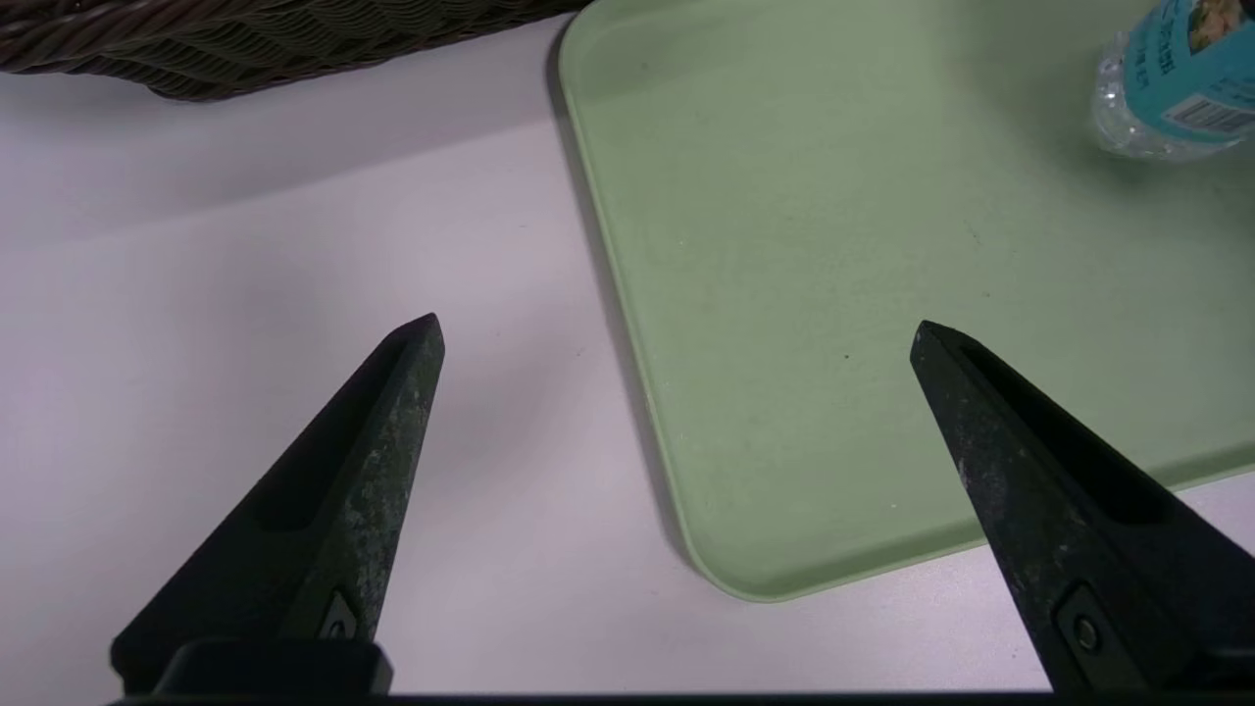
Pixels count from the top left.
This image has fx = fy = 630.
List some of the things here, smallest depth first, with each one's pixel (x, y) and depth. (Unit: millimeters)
- clear plastic bottle: [1172, 88], 238 mm
- green tray: [783, 191], 279 mm

